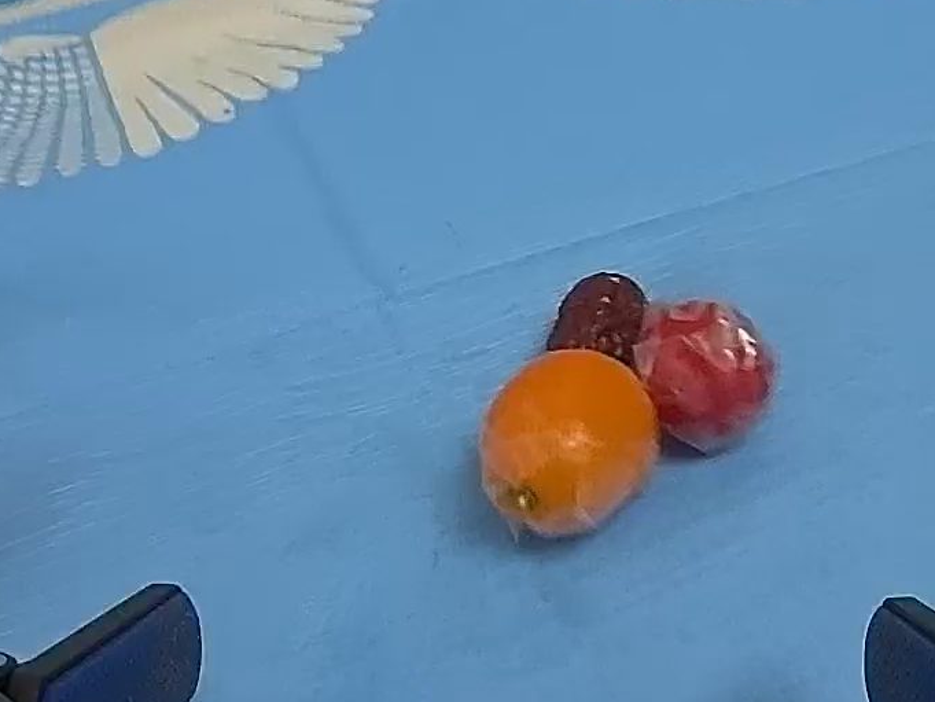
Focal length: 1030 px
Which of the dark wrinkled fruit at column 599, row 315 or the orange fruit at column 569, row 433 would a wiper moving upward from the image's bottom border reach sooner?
the orange fruit
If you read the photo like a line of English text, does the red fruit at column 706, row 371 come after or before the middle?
after
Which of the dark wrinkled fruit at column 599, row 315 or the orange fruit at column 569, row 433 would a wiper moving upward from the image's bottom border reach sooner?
the orange fruit
